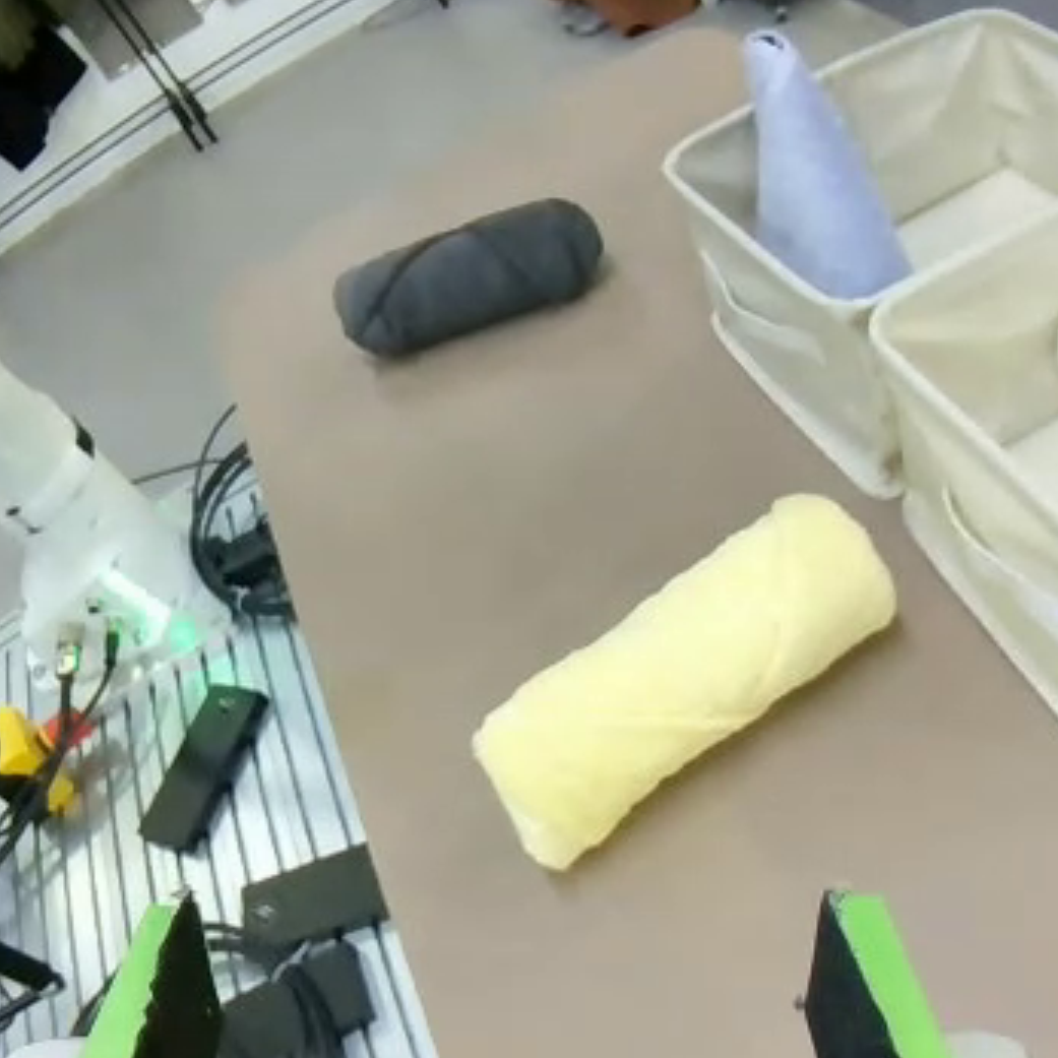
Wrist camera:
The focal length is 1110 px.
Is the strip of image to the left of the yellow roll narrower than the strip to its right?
no
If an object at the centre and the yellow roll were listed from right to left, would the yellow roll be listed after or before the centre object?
before
